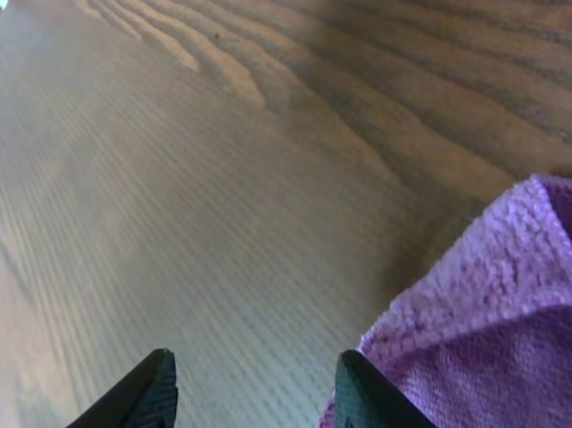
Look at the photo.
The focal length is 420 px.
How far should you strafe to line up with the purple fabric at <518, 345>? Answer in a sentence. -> Seen from the wrist camera, the purple fabric at <518, 345> is offset from the fingertips by 6.6 cm right.
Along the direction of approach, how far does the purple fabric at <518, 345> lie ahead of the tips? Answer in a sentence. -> The fingertips would come level with the purple fabric at <518, 345> after a forward move of 1.1 cm.
